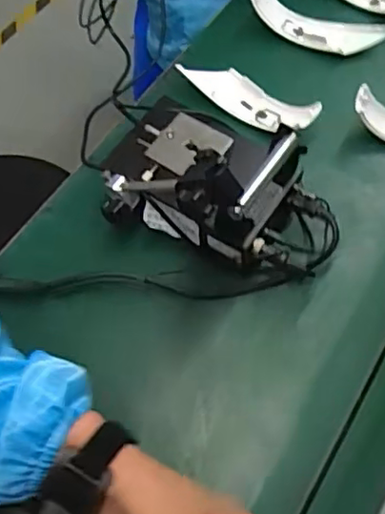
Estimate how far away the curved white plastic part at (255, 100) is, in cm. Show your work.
Endpoints: (174, 66), (315, 120)
True size: about 18.1 cm
Size in the image = sqrt((315 - 174)^2 + (120 - 66)^2) = 151 px
Focal length: about 620 px
Depth = focal length * true size / size in the image = 620 * 18.1 / 151 = 74.3 cm
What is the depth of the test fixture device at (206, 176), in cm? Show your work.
Endpoints: (101, 167), (338, 225)
True size: about 23.6 cm
Size in the image = sqrt((338 - 101)^2 + (225 - 167)^2) = 244 px
Depth = focal length * true size / size in the image = 620 * 23.6 / 244 = 60.0 cm
